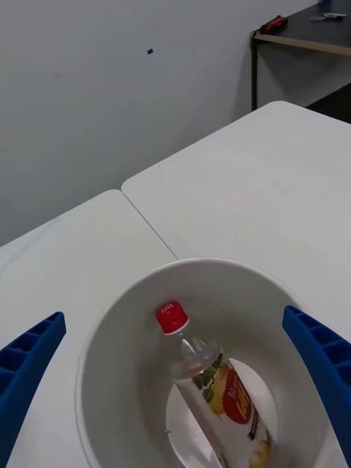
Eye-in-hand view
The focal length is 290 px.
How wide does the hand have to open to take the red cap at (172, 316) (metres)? 0.03 metres.
